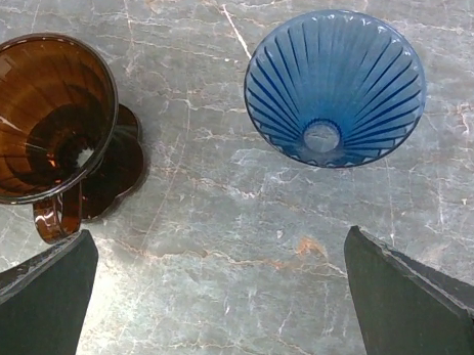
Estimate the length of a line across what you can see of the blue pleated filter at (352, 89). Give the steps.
Physical span ≈ 9.5 cm
Edges: (244, 89), (425, 89)
Span in pixels = 425 - 244 = 181 px
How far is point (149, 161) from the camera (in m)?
0.323
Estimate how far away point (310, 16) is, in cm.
25.0
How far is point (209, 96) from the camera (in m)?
0.330
